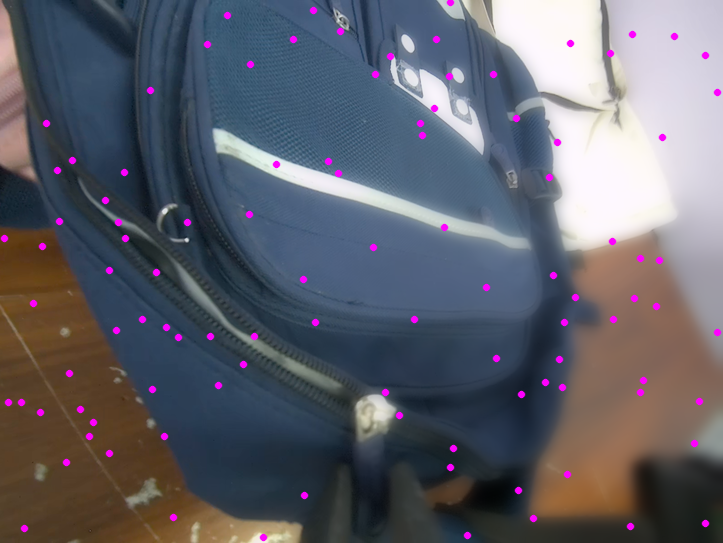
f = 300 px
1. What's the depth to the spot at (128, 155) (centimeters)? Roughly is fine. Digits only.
10
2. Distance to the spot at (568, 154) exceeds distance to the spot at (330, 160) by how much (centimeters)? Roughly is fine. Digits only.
23
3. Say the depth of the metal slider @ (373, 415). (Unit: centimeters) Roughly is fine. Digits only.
9
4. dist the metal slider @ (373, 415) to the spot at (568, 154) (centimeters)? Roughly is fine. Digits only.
41
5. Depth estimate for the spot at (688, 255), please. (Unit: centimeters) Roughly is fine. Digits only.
44
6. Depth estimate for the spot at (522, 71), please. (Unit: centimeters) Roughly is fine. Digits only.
29
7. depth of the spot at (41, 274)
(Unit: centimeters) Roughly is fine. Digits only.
16
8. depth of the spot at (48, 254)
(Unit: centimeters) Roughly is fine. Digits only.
16
